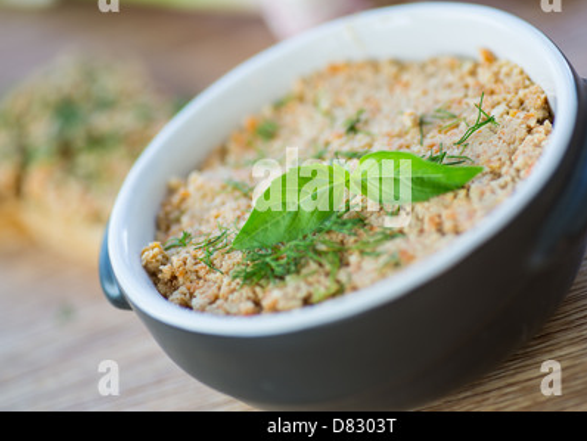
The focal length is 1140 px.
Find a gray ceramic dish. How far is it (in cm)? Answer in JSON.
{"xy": [419, 300], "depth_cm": 25.9}
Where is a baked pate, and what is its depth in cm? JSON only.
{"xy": [342, 136], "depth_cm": 33.9}
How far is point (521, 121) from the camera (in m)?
0.301
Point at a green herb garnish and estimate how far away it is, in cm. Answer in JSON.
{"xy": [331, 189], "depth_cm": 29.7}
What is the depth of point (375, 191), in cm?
29.0
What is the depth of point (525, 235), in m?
0.262
